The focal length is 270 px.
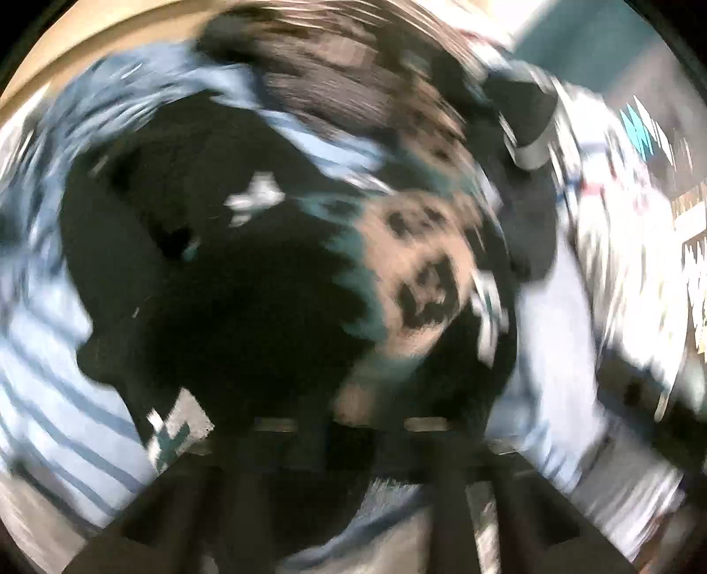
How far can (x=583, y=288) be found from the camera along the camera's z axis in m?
0.37

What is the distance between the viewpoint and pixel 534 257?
0.944 ft
